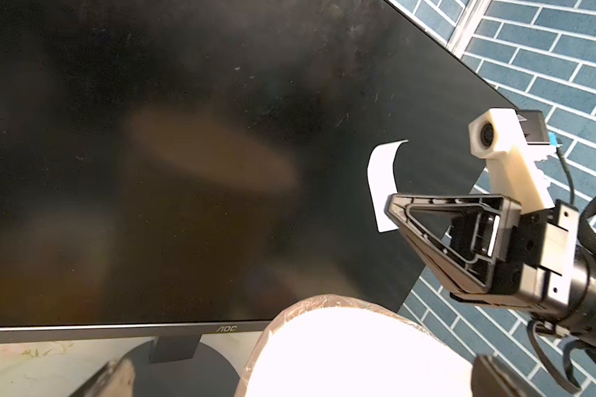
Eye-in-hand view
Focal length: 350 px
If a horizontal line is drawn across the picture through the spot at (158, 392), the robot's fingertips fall above it.
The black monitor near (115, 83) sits 216 mm from the gripper's fingertips.
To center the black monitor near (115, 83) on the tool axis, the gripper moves 126 mm to the left and 25 mm up.
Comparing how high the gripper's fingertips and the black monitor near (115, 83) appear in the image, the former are lower.
